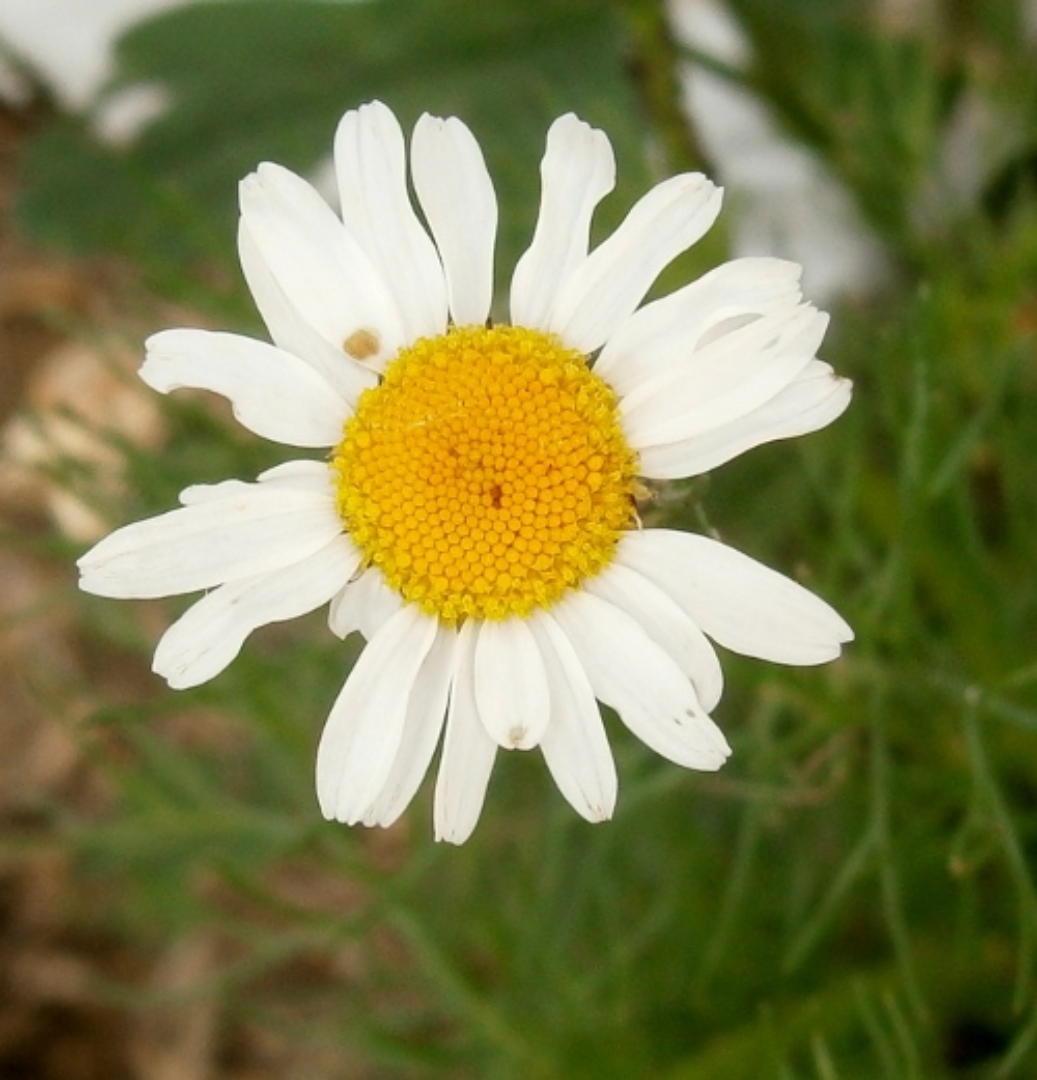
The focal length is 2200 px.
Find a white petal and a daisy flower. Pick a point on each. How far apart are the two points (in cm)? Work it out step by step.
White petal: at (210, 542), depth ≈ 10.9 cm
Daisy flower: at (484, 469), depth ≈ 10.9 cm
Gap in the image plane ≈ 1.4 cm
Depth gap = 10.9 - 10.9 = 0.0 cm
Straight-line distance = sqrt(gap in the image plane^2 + depth gap^2) = sqrt(1.4^2 + 0.0^2) = 1.4 cm
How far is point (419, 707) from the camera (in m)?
0.11
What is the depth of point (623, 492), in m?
0.11
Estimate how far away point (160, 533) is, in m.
0.11
